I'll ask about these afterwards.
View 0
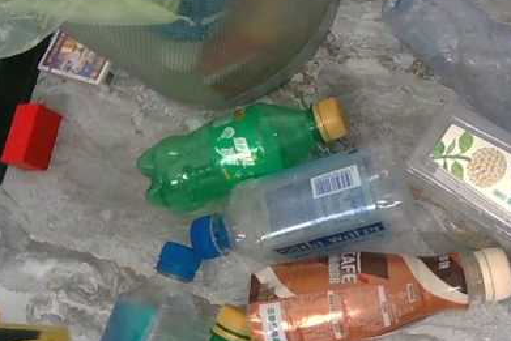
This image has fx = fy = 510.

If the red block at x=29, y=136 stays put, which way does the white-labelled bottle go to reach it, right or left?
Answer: left
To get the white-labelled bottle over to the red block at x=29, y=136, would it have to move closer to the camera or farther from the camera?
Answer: farther
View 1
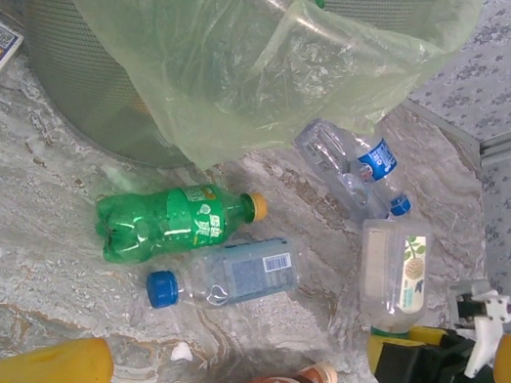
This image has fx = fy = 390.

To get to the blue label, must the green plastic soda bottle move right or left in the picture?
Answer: right
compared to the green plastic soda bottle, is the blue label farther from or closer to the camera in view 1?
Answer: farther
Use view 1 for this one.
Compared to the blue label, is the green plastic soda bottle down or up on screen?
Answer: down
